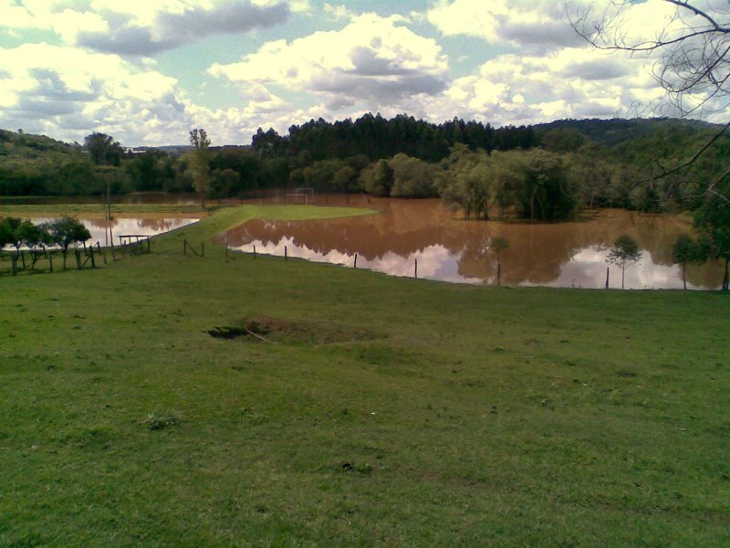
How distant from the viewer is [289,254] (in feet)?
138

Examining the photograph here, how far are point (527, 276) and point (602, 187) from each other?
26.7 metres

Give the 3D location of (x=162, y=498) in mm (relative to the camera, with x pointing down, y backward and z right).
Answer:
(2200, -5449, -1985)

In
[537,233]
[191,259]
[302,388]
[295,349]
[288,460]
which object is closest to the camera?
[288,460]

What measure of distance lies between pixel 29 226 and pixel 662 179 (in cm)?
2754

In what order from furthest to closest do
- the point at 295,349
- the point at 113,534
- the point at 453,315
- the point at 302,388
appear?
1. the point at 453,315
2. the point at 295,349
3. the point at 302,388
4. the point at 113,534

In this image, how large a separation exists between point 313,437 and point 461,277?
85.7ft

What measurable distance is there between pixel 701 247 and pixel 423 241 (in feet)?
81.9

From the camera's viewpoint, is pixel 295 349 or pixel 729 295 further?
pixel 729 295

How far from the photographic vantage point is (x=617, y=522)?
5625 millimetres

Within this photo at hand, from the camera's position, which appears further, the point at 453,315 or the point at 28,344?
the point at 453,315

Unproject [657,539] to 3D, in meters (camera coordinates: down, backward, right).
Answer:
(2.54, -5.32, 2.80)

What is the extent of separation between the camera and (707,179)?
31.7 feet

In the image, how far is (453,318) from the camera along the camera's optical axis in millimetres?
18469

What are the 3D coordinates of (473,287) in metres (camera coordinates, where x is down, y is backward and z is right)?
(0.62, -26.06, 5.08)

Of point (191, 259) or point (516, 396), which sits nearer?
point (516, 396)

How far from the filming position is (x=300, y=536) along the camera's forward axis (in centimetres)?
498

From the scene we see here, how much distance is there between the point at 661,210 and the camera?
951 cm

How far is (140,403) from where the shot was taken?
8.05m

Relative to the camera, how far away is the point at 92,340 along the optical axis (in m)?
11.9

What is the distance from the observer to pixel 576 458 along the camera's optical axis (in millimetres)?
7316

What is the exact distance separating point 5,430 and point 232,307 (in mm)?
11141

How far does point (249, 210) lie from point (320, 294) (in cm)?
5607
